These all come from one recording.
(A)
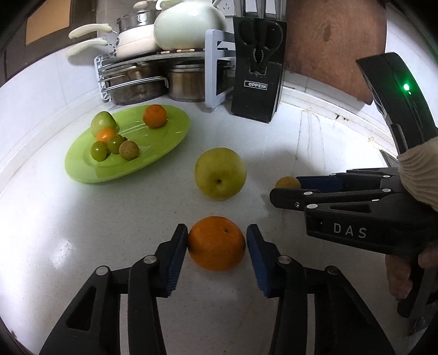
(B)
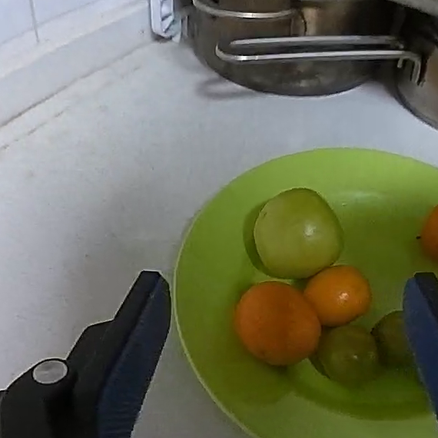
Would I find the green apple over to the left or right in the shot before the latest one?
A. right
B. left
B. left
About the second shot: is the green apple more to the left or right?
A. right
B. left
A. right
